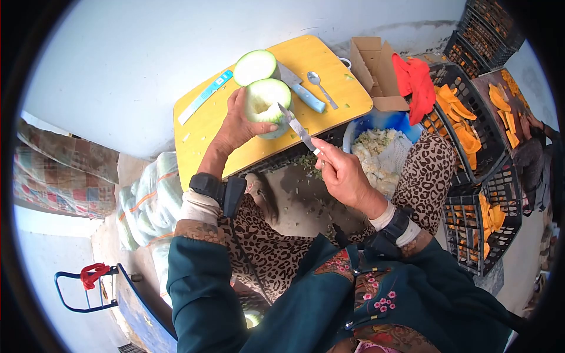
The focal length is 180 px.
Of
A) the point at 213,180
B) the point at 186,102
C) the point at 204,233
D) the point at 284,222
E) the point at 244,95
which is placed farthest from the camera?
the point at 284,222

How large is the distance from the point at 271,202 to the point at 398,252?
52.9 cm

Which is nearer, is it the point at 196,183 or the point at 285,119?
the point at 196,183

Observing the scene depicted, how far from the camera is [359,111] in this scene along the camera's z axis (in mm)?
416

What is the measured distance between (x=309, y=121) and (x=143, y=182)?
0.74 m

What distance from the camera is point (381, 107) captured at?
0.50 metres

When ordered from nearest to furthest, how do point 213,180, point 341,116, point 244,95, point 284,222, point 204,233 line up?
point 204,233, point 213,180, point 244,95, point 341,116, point 284,222

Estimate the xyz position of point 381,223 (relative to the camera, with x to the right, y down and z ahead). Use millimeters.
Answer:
(157, 70, 273)

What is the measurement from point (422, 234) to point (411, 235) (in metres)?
0.03

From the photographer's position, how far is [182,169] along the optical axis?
48.8cm

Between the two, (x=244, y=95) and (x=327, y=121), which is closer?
(x=244, y=95)

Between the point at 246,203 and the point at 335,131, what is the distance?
38.2cm

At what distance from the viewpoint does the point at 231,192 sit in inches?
11.32

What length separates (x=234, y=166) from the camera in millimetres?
460

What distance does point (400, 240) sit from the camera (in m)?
0.26

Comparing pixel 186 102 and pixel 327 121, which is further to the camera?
pixel 186 102

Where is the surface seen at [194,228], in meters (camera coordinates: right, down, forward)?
(-0.139, 0.068, 0.234)

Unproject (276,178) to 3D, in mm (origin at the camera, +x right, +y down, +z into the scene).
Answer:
(-50, -15, 744)

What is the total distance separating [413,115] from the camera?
471 millimetres

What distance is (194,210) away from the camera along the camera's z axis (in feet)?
0.80

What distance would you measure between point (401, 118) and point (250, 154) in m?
0.59

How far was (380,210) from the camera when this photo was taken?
26.9 cm

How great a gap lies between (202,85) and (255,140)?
342 millimetres
